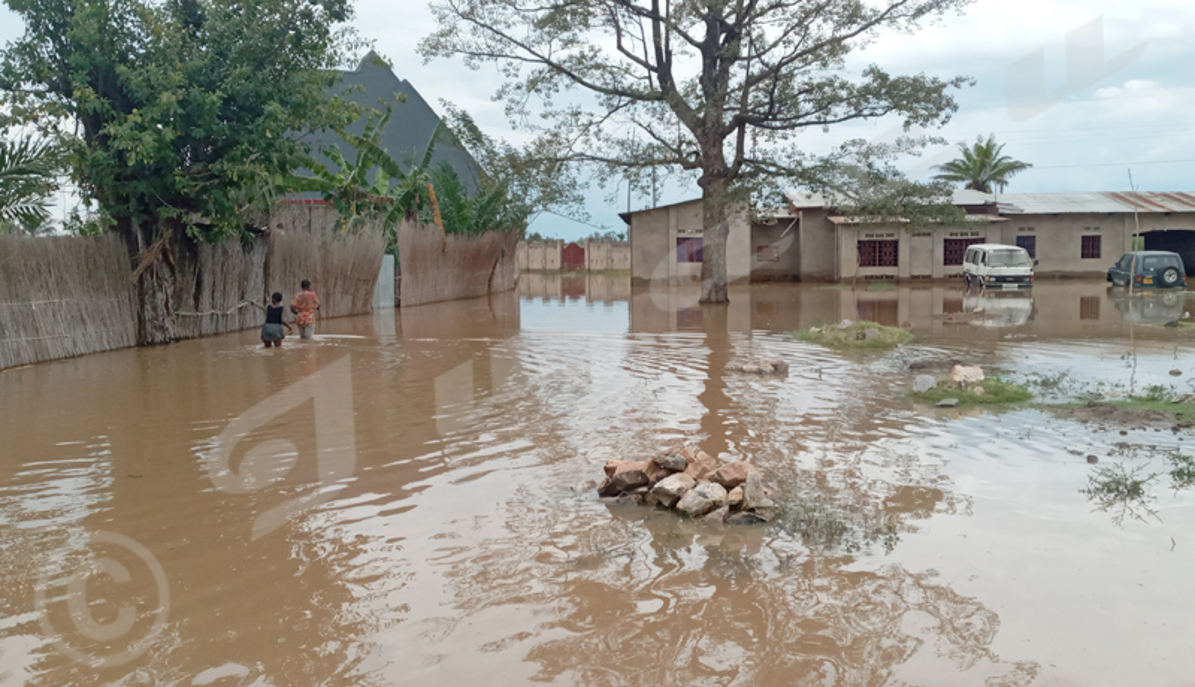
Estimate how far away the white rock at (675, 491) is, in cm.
522.3
